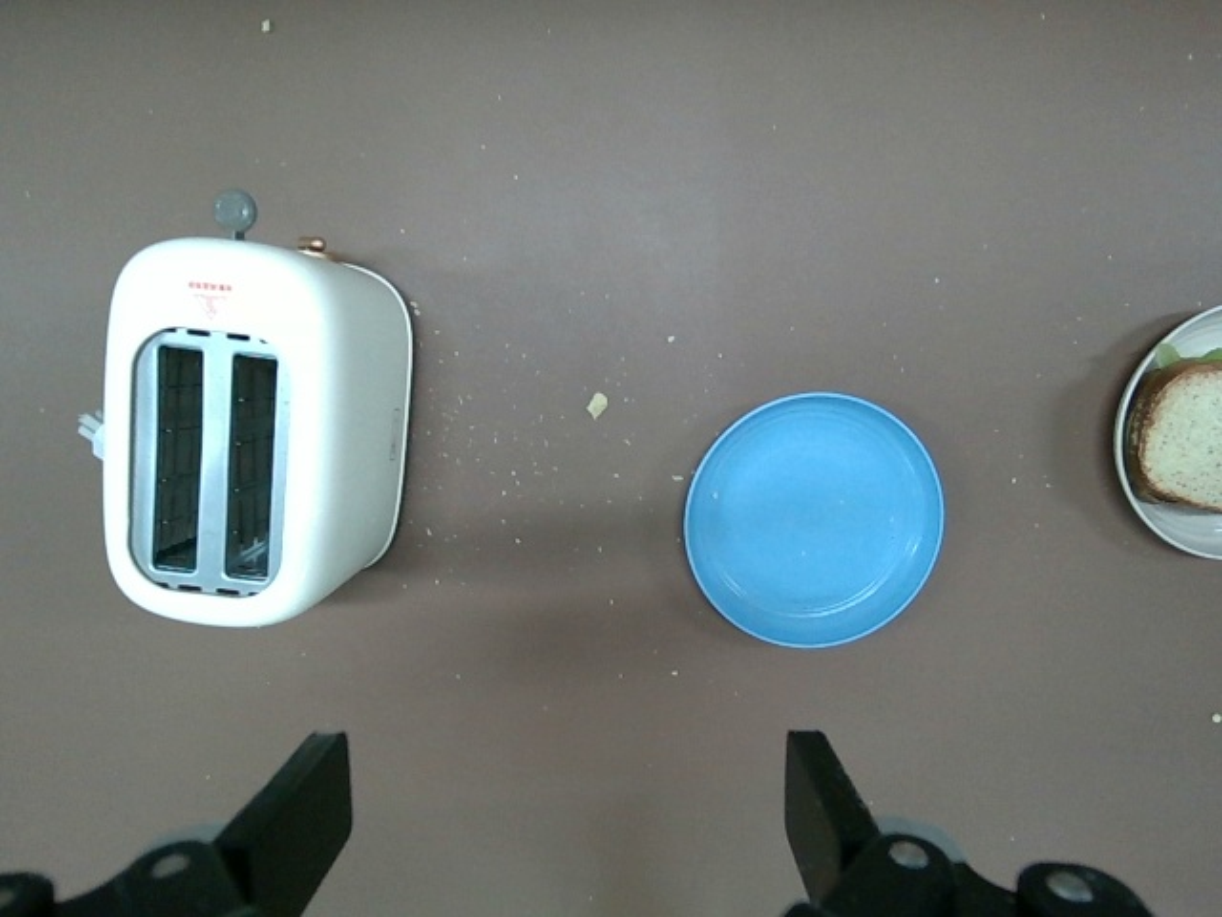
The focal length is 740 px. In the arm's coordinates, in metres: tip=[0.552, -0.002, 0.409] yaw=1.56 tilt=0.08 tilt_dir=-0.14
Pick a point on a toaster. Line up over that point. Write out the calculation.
Toaster: at (252, 438)
Where the gripper would land: (610, 455)
Error right in the picture ≈ -0.211 m
Error up in the picture ≈ 0.035 m
Picture right, in the arm's axes = (cos(yaw), sin(yaw)) = (cos(1.56), sin(1.56)) = (0.011, 1.000)
Picture up, in the arm's axes = (-sin(yaw), cos(yaw)) = (-1.000, 0.011)
Move = error right × picture right + error up × picture up = -0.211 × (0.011, 1.000) + 0.035 × (-1.000, 0.011) = (-0.037, -0.211) m
Target = tip + move = (0.552, -0.002) + (-0.037, -0.211) = (0.515, -0.213) m
Distance to move = √((-0.037)² + (-0.211)²) = 0.214 m
Lined up already (within 0.02 m)? 0.214 ≥ 0.02, so no
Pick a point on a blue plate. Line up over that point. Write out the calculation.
Blue plate: at (812, 520)
Where the gripper would land: (610, 455)
Error right in the picture ≈ 0.157 m
Error up in the picture ≈ -0.053 m
Picture right, in the arm's axes = (cos(yaw), sin(yaw)) = (cos(1.56), sin(1.56)) = (0.011, 1.000)
Picture up, in the arm's axes = (-sin(yaw), cos(yaw)) = (-1.000, 0.011)
Move = error right × picture right + error up × picture up = 0.157 × (0.011, 1.000) + (-0.053) × (-1.000, 0.011) = (0.055, 0.156) m
Target = tip + move = (0.552, -0.002) + (0.055, 0.156) = (0.607, 0.154) m
Distance to move = √(0.055² + 0.156²) = 0.165 m
Lined up already (within 0.02 m)? 0.165 ≥ 0.02, so no
